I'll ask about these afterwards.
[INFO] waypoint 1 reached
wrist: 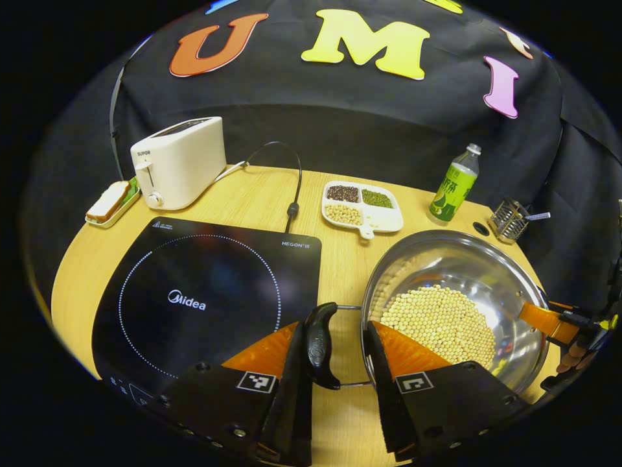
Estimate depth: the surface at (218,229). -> about 256 millimetres
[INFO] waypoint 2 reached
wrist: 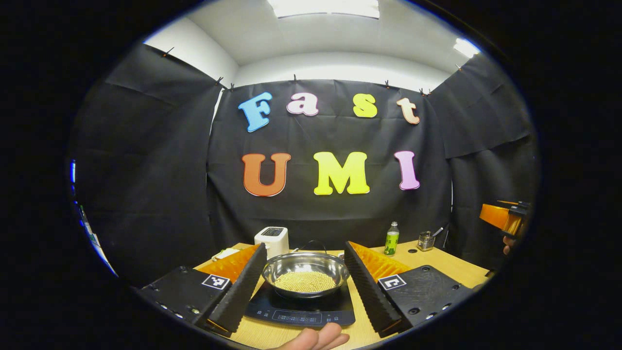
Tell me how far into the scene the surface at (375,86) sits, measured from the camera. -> about 964 millimetres
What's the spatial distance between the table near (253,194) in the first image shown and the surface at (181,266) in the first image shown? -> about 236 millimetres
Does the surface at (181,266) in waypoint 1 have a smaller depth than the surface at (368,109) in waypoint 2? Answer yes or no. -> yes
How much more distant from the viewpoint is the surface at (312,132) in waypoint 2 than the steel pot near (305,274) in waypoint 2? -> about 534 millimetres
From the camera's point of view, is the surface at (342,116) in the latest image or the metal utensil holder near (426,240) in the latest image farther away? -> the surface at (342,116) in the latest image
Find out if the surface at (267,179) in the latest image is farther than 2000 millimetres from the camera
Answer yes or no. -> no
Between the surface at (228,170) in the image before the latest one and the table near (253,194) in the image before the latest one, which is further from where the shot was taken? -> the surface at (228,170) in the image before the latest one
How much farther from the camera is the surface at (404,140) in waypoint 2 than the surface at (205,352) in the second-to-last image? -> 743 millimetres
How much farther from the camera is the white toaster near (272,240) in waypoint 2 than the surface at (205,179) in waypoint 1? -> 169 millimetres
